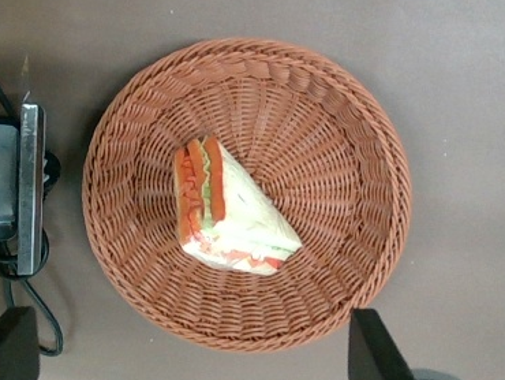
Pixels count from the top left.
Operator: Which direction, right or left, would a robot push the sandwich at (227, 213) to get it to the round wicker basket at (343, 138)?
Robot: right
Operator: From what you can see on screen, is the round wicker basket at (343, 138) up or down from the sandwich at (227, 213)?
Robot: up
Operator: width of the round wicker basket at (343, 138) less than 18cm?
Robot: no
